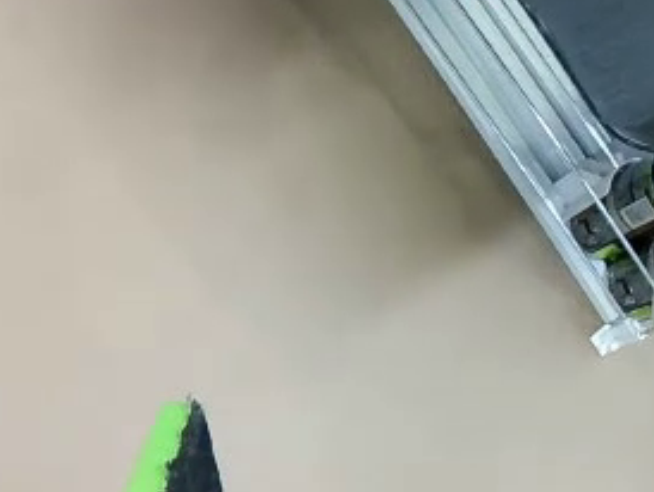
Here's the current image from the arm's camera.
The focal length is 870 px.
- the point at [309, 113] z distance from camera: 59.4 cm.
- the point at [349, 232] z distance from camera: 58.1 cm.
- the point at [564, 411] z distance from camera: 59.6 cm.
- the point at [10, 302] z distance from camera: 50.5 cm.
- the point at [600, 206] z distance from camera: 56.6 cm.
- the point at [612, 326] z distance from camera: 61.1 cm.
